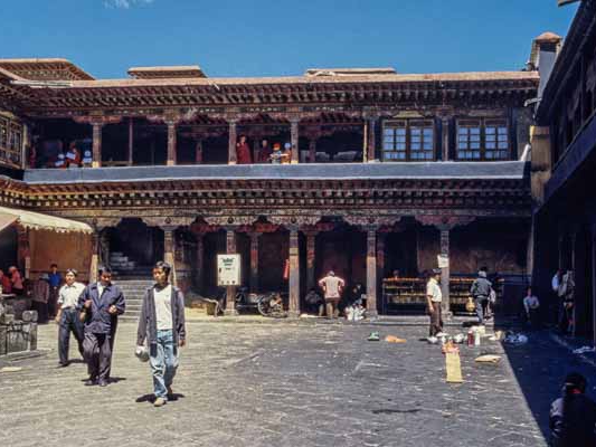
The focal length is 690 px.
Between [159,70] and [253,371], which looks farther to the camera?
[159,70]

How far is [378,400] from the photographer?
824 cm

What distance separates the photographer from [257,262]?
957 inches

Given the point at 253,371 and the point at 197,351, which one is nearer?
the point at 253,371

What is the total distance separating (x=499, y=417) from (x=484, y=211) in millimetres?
14014

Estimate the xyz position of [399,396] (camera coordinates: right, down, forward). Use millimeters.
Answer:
(1255, 2132, 8570)

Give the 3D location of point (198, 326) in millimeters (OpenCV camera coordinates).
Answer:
(-2734, 2841, 19047)

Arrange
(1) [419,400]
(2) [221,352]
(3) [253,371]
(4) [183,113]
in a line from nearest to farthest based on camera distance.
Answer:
(1) [419,400], (3) [253,371], (2) [221,352], (4) [183,113]

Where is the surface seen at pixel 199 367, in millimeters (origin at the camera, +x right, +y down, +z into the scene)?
(-1572, 2295, 11077)

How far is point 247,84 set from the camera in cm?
2110

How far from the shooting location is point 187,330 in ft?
58.7

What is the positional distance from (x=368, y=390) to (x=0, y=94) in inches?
651

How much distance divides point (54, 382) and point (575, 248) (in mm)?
10748

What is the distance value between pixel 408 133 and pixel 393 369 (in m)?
12.2

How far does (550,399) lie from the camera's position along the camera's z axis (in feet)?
27.5

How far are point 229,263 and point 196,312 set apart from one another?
2243 millimetres

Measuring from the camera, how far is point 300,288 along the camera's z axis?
2463cm

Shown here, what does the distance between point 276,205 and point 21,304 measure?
7842 mm

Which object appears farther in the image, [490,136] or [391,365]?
[490,136]

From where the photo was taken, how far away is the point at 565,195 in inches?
559

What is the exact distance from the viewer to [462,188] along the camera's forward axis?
20.5 m

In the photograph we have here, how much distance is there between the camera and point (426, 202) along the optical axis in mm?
20929

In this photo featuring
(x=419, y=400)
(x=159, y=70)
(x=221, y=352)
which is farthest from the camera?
(x=159, y=70)
